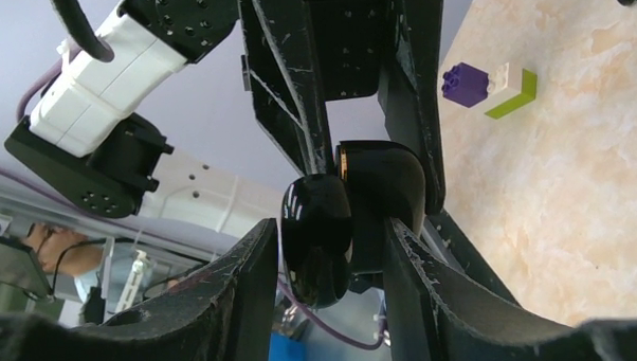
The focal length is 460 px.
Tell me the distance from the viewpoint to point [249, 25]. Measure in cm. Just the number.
18.1
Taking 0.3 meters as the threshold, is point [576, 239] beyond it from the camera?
Yep.
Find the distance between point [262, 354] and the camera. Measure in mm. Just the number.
112
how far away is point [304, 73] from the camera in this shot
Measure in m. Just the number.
0.155
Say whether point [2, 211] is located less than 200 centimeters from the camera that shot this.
Yep.
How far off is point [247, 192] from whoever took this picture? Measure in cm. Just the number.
49.6
